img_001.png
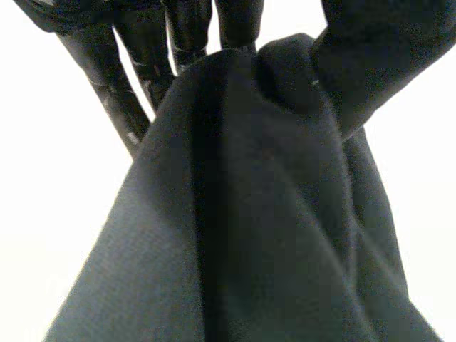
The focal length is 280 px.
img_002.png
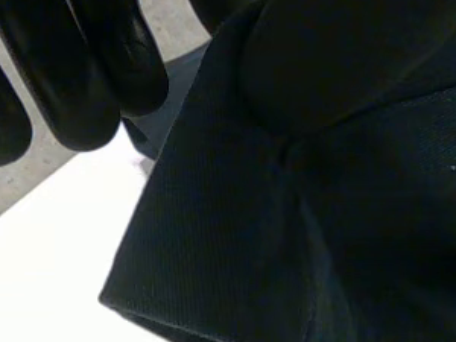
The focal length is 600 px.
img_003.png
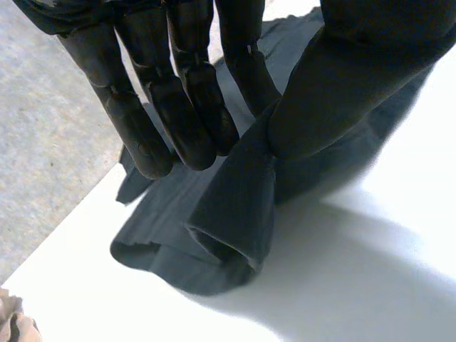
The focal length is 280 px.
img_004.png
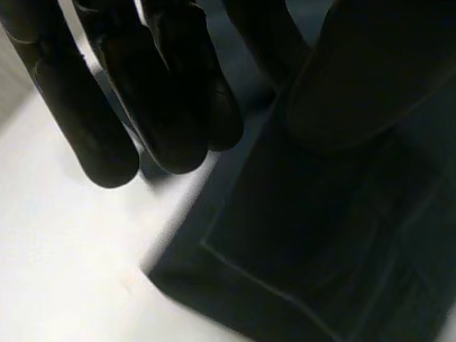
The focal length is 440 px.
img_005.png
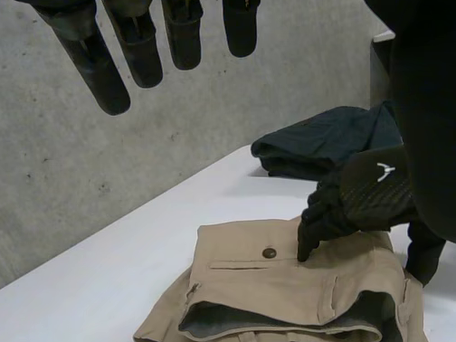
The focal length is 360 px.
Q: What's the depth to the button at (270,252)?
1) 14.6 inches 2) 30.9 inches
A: 1
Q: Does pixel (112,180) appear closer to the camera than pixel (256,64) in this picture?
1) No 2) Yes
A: 2
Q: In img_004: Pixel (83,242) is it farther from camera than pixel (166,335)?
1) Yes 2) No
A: 1
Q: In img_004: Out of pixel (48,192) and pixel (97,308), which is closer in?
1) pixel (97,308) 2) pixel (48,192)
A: 1
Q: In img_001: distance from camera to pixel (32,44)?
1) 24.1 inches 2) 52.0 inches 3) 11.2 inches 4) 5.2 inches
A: 1
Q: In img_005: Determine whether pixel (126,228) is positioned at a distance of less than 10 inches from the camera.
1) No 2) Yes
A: 1
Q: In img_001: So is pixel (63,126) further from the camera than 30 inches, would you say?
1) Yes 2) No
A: 2
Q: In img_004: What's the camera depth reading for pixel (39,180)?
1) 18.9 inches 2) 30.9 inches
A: 1
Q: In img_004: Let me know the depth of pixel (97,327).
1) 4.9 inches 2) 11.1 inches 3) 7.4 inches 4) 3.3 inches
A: 2
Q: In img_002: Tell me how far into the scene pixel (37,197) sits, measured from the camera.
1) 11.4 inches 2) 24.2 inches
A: 2
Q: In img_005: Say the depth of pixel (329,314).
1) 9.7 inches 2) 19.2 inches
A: 1
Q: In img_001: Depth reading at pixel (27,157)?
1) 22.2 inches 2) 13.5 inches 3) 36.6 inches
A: 1
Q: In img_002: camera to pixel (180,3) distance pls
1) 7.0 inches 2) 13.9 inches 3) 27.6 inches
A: 3
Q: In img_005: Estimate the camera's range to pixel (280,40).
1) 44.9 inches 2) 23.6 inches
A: 1
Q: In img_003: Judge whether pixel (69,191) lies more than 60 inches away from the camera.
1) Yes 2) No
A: 2
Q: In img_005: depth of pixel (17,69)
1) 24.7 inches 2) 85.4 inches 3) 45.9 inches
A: 1
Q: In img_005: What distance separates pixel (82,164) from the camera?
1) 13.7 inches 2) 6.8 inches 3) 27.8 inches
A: 3
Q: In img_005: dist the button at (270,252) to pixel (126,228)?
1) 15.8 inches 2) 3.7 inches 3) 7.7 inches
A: 1
